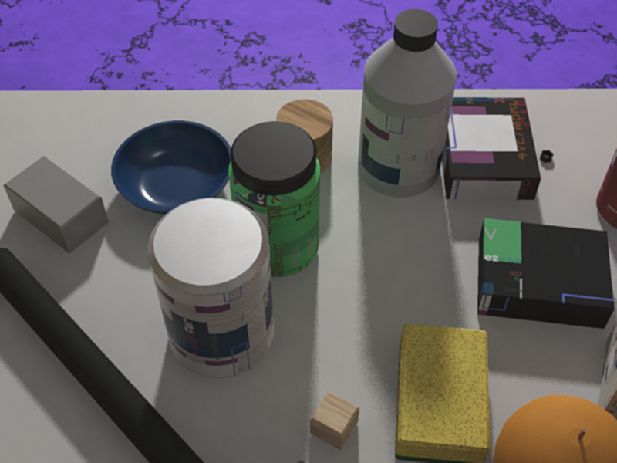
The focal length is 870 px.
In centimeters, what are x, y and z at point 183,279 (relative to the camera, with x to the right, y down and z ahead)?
(-7.3, 2.8, 51.3)

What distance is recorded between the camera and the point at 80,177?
0.708m

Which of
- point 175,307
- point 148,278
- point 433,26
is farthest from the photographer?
point 148,278

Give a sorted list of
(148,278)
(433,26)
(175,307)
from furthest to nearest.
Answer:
(148,278) > (433,26) > (175,307)

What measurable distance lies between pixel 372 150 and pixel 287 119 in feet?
0.242

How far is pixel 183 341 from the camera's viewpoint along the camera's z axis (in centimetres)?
56.5

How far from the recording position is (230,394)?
58.9cm

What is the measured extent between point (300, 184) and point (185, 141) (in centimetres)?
18.0

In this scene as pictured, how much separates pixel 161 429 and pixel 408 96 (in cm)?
28.1

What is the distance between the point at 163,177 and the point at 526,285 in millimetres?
296

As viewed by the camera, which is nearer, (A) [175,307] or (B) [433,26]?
(A) [175,307]

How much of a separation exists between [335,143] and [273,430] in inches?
10.36

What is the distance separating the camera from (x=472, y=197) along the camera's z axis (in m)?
0.691

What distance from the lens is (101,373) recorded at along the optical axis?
57.1 centimetres

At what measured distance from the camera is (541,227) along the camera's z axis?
642 millimetres

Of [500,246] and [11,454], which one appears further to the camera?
[500,246]

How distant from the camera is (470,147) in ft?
2.270

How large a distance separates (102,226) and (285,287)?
15.3cm

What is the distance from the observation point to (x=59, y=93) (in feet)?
2.520

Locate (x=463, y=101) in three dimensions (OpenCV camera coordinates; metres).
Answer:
(0.129, -0.108, 0.724)

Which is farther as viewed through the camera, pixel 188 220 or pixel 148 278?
pixel 148 278

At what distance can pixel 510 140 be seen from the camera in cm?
69.7

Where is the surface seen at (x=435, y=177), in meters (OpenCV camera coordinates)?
(0.101, -0.043, 0.697)
